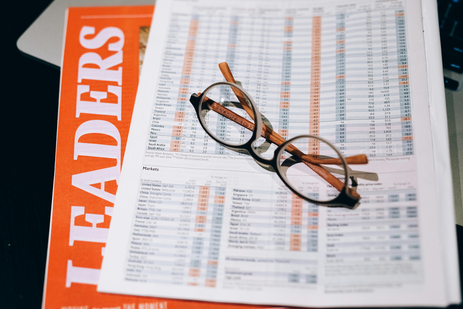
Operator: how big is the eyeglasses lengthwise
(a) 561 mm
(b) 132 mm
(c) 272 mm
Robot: (b)
